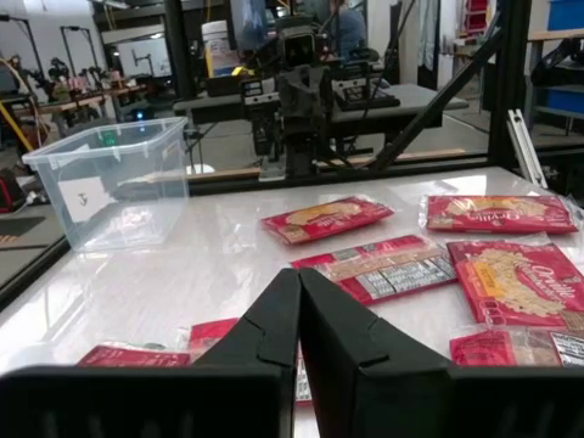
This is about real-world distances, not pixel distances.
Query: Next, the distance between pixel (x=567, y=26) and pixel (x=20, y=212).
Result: Estimated: 453.6 centimetres.
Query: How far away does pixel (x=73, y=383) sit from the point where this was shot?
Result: 3.3 centimetres.
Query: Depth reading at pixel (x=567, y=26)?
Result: Close to 278.2 centimetres.
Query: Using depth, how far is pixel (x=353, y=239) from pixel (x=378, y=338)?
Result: My estimate is 45.2 centimetres.
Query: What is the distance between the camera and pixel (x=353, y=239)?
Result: Pixel (x=353, y=239) sits about 51.5 centimetres away.
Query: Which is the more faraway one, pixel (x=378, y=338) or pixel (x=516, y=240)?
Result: It's pixel (x=516, y=240).
